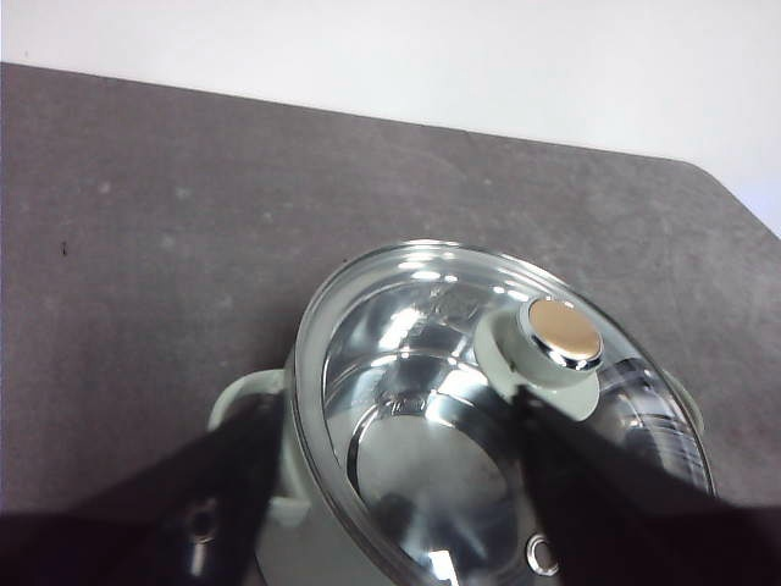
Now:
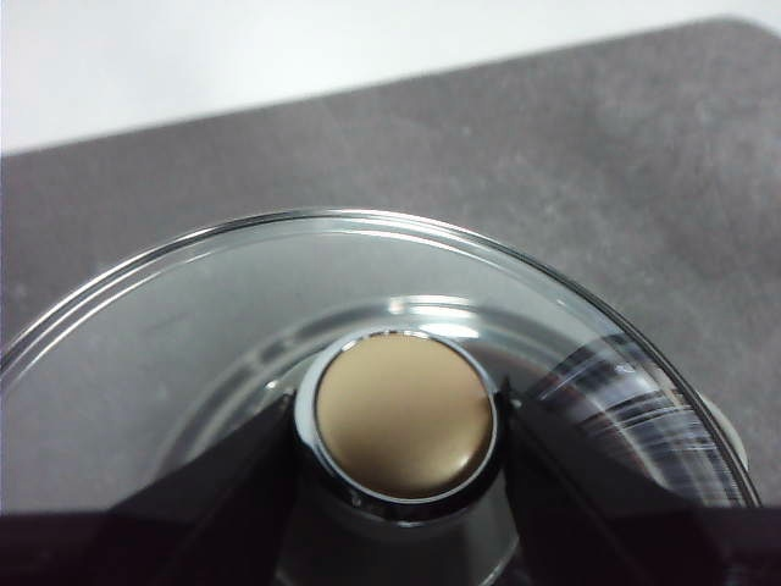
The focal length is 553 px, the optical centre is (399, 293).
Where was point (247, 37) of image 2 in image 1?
[337, 50]
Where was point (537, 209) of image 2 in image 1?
[537, 255]
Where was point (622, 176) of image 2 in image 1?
[603, 251]
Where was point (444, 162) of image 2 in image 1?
[468, 199]
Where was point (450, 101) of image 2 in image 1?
[477, 156]
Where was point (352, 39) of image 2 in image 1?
[415, 82]
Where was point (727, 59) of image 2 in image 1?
[687, 193]
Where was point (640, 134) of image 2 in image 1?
[618, 226]
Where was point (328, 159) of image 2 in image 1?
[376, 167]
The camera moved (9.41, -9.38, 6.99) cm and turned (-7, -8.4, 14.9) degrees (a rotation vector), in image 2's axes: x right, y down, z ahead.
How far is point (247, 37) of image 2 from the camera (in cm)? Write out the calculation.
In image 1: (337, 50)
Lens distortion: small
With the camera's turn undone = (337, 50) rotated by (7, 8.4, -14.9) degrees = (344, -15)
Shift in x = 344 - 247 = 97 px
Pixels from centre = 344 - 399 = -55 px
Depth = (focal length · move right - pixels from centre · move ahead) / shift = (553 · 9.41 - (-55) · 6.99) / 97 = (5203.73 - (-384.45)) / 97 = 5588.18 / 97 = 57.6 cm
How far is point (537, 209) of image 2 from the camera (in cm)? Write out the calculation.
In image 1: (537, 255)
Lens distortion: small
With the camera's turn undone = (537, 255) rotated by (7, 8.4, -14.9) degrees = (605, 135)
Shift in y = 135 - 209 = -74 px
Pixels from centre = 135 - 293 = -158 px
Depth = (focal length · move down - pixels from centre · move ahead) / shift = (553 · (-9.38) - (-158) · 6.99) / (-74) = (-5187.14 - (-1104.42)) / (-74) = -4082.72 / (-74) = 55.2 cm
